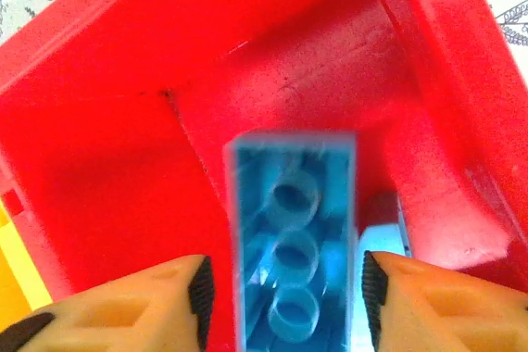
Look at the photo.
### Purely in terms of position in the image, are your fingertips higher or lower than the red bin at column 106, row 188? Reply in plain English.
The fingertips are lower in the image.

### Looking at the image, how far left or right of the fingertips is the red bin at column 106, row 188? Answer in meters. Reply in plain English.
Centering the tool tip on the red bin at column 106, row 188 calls for a sideways translation of 0.057 meters left.

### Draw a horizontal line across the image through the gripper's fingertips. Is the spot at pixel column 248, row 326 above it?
No.

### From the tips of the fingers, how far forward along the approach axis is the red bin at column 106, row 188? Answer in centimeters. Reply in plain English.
In the gripper's forward direction, the gap from the tips to the red bin at column 106, row 188 measures 2.6 centimeters.

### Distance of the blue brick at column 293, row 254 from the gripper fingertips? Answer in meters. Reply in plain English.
The gap from the gripper tips to the blue brick at column 293, row 254 is around 0.009 meters.

